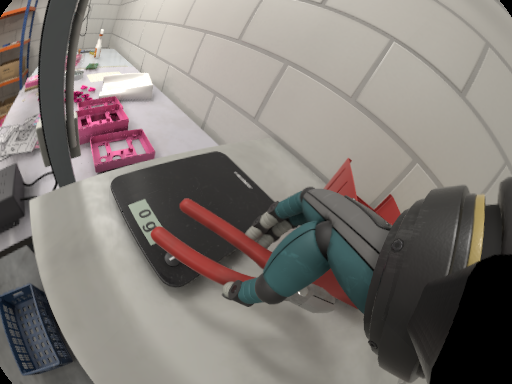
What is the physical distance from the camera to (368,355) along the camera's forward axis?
0.179m

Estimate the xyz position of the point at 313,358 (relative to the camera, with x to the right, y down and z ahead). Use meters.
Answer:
(0.072, 0.210, 0.161)

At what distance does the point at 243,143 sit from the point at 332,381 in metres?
0.505

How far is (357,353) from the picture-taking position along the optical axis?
17.9cm

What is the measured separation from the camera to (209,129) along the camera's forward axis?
2.396 ft

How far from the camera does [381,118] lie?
1.205ft

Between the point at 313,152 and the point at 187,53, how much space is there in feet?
2.458

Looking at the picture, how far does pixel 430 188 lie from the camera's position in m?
0.332

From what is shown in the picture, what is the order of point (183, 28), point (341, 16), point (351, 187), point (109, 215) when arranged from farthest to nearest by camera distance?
point (183, 28) → point (341, 16) → point (351, 187) → point (109, 215)

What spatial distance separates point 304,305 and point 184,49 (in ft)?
3.393

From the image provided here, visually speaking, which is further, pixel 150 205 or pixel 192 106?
pixel 192 106

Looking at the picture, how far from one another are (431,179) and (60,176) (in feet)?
2.679

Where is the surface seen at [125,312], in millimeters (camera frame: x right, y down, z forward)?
(-126, 117, 123)

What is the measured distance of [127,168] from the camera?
0.241 metres

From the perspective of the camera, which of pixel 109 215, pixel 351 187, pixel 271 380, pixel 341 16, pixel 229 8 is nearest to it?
pixel 271 380

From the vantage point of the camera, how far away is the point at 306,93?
463 millimetres

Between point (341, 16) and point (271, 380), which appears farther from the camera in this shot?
point (341, 16)

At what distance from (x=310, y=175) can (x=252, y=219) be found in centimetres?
29.6

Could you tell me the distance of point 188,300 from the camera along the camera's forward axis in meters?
0.165

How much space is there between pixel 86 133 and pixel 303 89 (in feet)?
2.115

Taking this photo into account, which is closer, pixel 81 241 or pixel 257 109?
pixel 81 241

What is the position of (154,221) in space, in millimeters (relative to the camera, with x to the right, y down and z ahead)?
(-117, 34, 191)

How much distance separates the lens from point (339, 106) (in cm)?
42.3
